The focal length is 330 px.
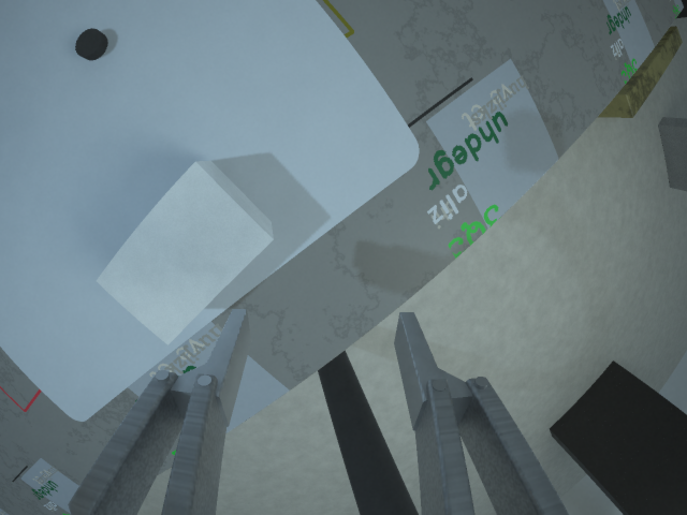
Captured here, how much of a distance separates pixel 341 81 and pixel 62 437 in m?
0.429

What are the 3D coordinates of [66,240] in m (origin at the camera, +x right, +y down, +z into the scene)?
(-0.203, -0.012, 0.186)

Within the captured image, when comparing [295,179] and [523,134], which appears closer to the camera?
[295,179]

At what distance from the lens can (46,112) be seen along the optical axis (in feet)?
0.509

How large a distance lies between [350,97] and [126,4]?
0.582 ft

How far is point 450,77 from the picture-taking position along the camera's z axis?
219mm

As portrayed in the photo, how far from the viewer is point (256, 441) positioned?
1225 mm

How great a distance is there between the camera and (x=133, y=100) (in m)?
0.173

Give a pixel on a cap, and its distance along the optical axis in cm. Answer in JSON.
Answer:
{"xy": [91, 44], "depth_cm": 14.3}

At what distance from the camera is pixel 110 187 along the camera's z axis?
18.6 cm

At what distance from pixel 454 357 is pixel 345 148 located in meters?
1.298

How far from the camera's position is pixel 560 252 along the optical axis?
131.4cm

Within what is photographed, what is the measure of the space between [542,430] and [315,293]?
2.345 meters

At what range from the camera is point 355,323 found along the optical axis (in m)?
0.259

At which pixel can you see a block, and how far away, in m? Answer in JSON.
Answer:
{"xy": [186, 250], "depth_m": 0.163}

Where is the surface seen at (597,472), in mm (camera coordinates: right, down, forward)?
(1566, 1284, 1317)

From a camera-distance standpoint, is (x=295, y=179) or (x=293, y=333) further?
(x=293, y=333)

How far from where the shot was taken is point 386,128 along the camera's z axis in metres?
0.220

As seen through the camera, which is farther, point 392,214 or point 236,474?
point 236,474
